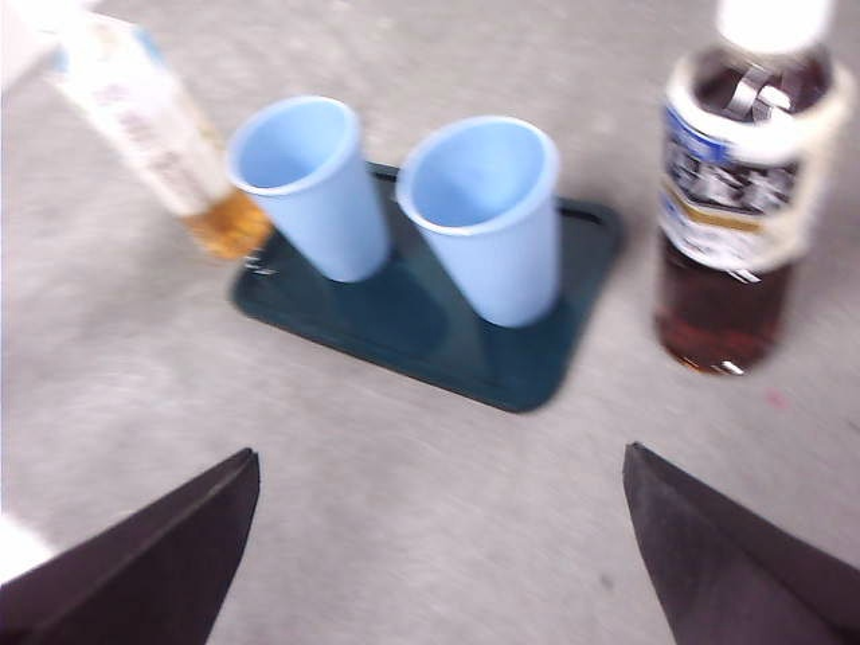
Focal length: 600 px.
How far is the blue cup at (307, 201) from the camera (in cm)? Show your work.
Actual span ≈ 12.2 cm
Opposite edges: (281, 101), (328, 277)
Apparent span = √((328 - 281)² + (277 - 101)²) = 182 px
Distance from the camera = focal length × actual span / apparent span = 600 × 12.2 / 182 = 40.2 cm
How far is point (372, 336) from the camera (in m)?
0.413
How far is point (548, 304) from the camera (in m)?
0.384
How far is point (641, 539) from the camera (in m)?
0.112
